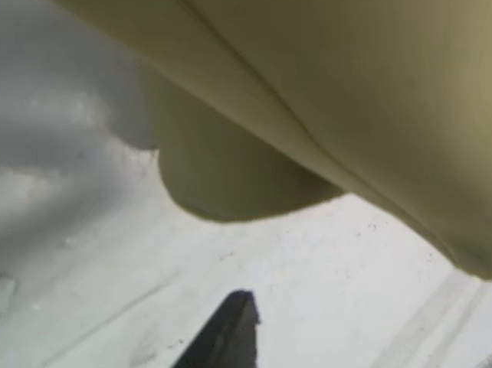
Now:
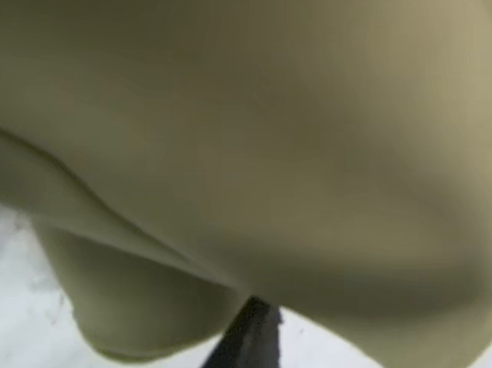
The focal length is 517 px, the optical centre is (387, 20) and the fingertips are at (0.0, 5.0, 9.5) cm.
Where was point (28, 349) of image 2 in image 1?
[119, 194]
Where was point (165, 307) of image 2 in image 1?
[246, 172]
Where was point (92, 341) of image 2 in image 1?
[176, 195]
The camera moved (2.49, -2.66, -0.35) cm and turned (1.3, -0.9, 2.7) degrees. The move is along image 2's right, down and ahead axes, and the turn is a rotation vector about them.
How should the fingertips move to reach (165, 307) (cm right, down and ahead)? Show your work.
Match in image 1: (246, 172)
Lens distortion: small
With the camera's turn undone = (246, 172) rotated by (-1.3, 0.9, -2.7) degrees = (261, 191)
Disparity in y = 191 - 307 = -116 px
Pixels from centre = 191 - 20 = 171 px
Depth = (focal length * move down - pixels from centre * move ahead) / disparity = (517 * (-2.66) - 171 * (-0.35)) / (-116) = (-1375.22 - (-59.85)) / (-116) = -1315.37 / (-116) = 11.3 cm
Right of the camera ~ -4.9 cm
Down from the camera ~ 5.8 cm
From the fingertips = (right, down, depth) - fingertips = (-4.9, 5.8, 11.3) - (0.0, 5.0, 9.5) = (-4.9, 0.8, 1.8) cm
Between the fingers? maybe
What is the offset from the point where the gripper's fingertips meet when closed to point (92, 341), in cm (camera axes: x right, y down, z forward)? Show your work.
Match in image 1: (176, 195)
Lens distortion: small
With the camera's turn undone = (176, 195) rotated by (-1.3, 0.9, -2.7) degrees = (192, 217)
Disparity in y = 217 - 341 = -124 px
Pixels from centre = 217 - 20 = 197 px
Depth = (focal length * move down - pixels from centre * move ahead) / disparity = (517 * (-2.66) - 197 * (-0.35)) / (-124) = (-1375.22 - (-68.95)) / (-124) = -1306.27 / (-124) = 10.5 cm
Right of the camera ~ -6.0 cm
Down from the camera ~ 6.1 cm
From the fingertips = (right, down, depth) - fingertips = (-6.0, 6.1, 10.5) - (0.0, 5.0, 9.5) = (-6.0, 1.1, 1.0) cm
Between the fingers? no
